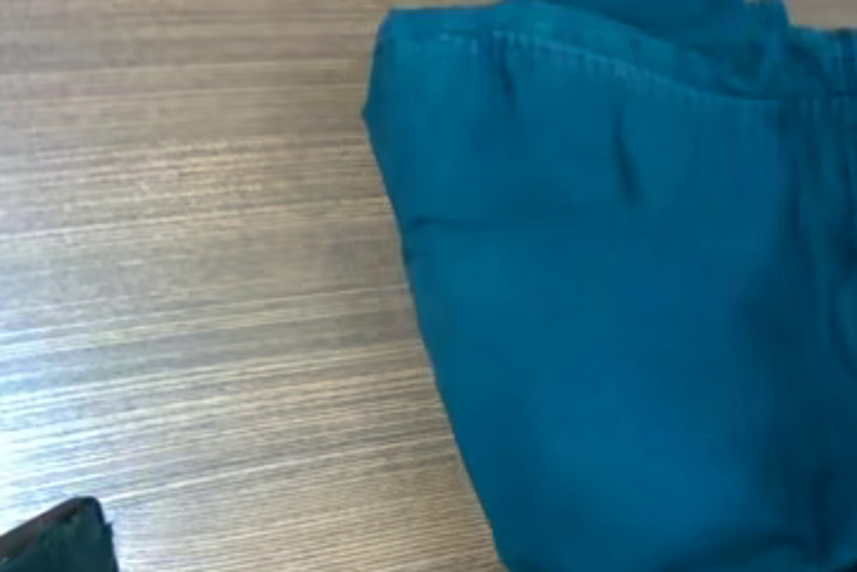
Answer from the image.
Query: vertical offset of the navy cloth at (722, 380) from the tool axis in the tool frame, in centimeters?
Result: Down by 11.5 centimeters
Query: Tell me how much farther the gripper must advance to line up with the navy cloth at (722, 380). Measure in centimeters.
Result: Approximately 20.1 centimeters
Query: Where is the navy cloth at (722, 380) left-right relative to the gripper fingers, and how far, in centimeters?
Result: Right by 9.6 centimeters
